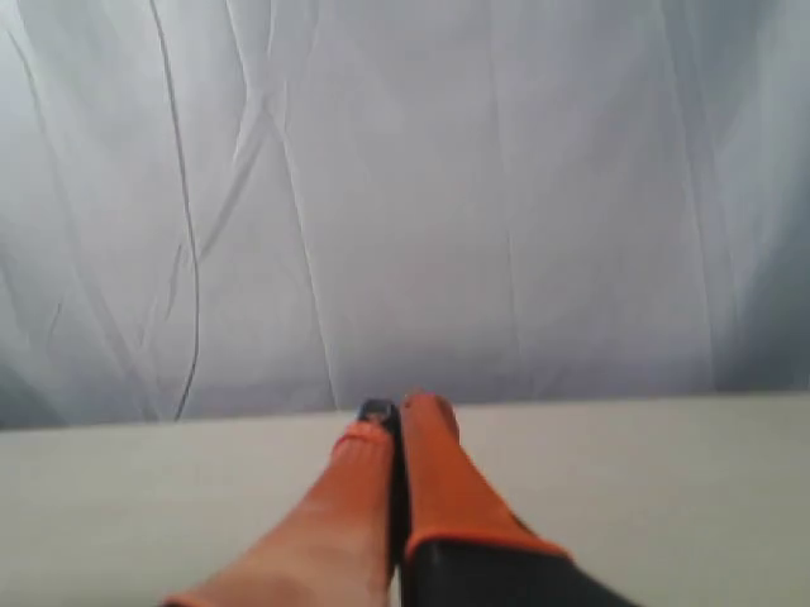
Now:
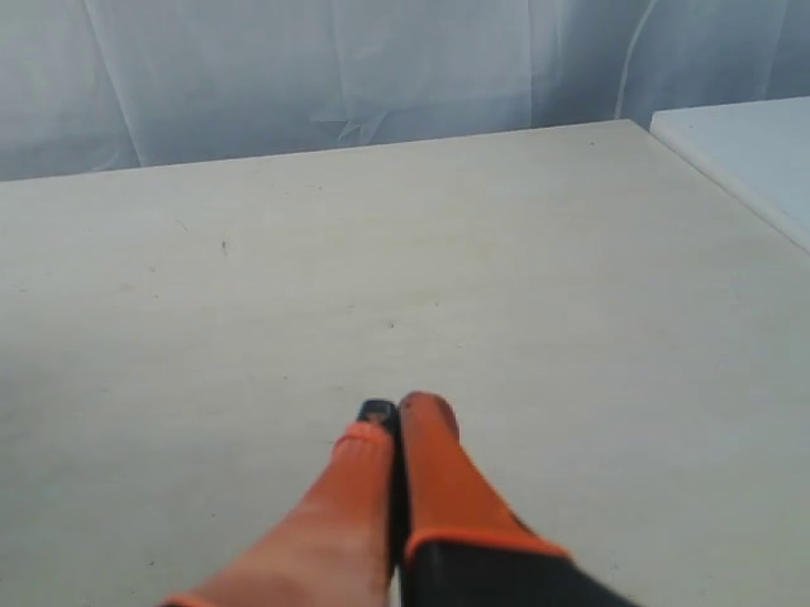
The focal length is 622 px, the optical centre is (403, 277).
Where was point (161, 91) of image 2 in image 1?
[360, 345]
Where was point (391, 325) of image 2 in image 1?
out of view
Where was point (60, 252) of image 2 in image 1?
[268, 504]
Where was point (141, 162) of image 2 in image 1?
[336, 406]
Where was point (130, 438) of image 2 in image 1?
out of view
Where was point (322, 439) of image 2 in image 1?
out of view
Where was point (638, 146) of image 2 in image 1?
out of view
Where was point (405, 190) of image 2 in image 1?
[584, 464]
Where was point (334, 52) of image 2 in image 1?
[513, 317]
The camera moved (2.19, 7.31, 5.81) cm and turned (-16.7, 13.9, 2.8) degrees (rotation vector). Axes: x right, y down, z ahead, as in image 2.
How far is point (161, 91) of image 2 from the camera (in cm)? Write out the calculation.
Match in image 1: (360, 345)
Lens distortion: small
Corrected for the turn = (360, 345) rotated by (16.7, -13.9, -2.8) degrees = (199, 166)
Shift in y = 166 - 91 = 75 px
Pixels from centre = 166 - 277 = -111 px
Depth = (focal length * move down - pixels from centre * move ahead) / shift = (622 * 7.31 - (-111) * 5.81) / 75 = (4546.82 - (-644.91)) / 75 = 5191.73 / 75 = 69.2 cm
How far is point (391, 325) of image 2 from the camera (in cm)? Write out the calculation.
Match in image 1: out of view, so can't triangulate
Depth by eye: about 43.0 cm
